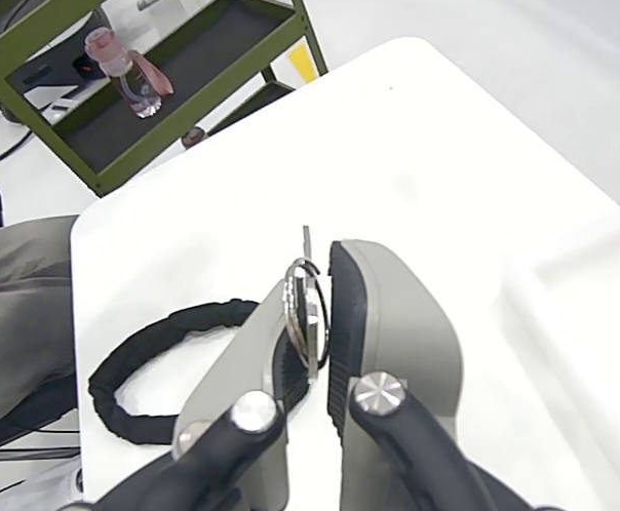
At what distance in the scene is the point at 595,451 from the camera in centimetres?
34.9

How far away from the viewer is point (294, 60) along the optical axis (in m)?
1.89

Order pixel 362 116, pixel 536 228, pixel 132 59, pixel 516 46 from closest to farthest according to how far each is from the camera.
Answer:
pixel 536 228, pixel 362 116, pixel 132 59, pixel 516 46

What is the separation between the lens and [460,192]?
1.740ft

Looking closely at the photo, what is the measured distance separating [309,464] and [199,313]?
0.676 feet

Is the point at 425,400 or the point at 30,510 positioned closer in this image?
the point at 425,400

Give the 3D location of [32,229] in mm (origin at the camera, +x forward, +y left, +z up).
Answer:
(905, 503, 50)

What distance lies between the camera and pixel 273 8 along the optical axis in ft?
4.15

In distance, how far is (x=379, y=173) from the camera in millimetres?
590

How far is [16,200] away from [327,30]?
147.4 centimetres

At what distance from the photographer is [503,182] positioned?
1.694 feet

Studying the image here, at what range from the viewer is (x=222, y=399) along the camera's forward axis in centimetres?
9.0

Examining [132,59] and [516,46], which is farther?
[516,46]

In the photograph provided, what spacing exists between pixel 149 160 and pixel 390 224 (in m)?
0.76

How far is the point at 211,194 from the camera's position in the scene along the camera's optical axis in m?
0.68

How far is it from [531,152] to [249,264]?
1.112 ft

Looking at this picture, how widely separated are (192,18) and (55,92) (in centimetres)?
141.7

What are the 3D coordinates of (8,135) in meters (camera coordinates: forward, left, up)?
(2.480, 1.493, 0.596)

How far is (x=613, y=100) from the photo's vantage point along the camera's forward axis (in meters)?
1.31

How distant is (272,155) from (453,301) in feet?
1.11

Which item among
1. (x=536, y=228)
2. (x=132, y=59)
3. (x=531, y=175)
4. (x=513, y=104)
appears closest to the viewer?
(x=536, y=228)

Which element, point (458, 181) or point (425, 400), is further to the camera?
point (458, 181)

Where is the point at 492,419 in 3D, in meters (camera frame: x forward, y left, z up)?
(0.390, -0.148, -0.133)
